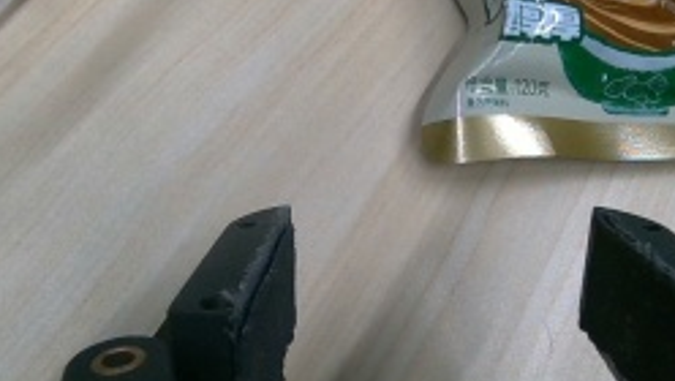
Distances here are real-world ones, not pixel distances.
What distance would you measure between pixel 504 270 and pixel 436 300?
1.9cm

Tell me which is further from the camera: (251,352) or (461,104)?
(461,104)

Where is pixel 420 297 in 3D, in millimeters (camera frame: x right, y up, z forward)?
(20, -25, 137)

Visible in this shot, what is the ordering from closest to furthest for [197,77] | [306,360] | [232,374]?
1. [232,374]
2. [306,360]
3. [197,77]

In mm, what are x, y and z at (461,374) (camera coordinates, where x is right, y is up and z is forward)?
(28, -42, 131)

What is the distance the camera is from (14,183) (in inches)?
5.32

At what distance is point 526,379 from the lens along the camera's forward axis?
0.133 m

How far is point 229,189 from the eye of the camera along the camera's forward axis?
0.141 m

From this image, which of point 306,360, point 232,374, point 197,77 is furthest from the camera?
point 197,77

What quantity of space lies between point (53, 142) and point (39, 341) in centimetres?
4.4

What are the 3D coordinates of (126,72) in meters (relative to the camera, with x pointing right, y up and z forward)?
(-0.050, 0.028, 0.148)

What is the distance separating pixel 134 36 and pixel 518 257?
110 millimetres

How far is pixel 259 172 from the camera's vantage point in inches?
5.64

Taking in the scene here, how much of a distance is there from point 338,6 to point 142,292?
0.295ft

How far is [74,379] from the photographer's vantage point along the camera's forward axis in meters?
0.065

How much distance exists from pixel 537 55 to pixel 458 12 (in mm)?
37

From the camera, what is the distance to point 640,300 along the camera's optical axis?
0.261 ft

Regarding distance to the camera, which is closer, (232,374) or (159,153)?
(232,374)

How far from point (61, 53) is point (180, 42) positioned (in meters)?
0.027

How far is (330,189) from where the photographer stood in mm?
144

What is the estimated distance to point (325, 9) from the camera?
0.162 meters

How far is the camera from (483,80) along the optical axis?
0.455ft
